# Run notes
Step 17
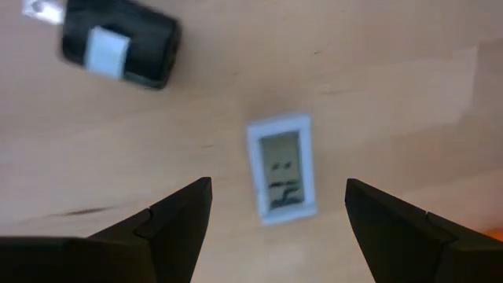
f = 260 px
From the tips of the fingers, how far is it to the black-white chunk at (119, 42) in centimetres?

8.6 centimetres

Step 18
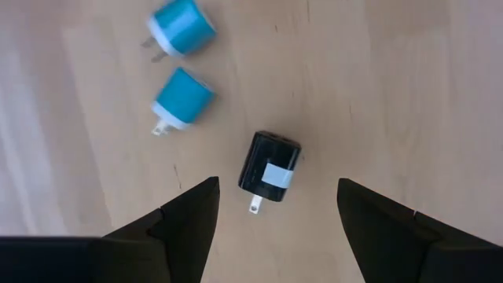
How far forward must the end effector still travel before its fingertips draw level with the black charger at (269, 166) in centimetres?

5.1 centimetres

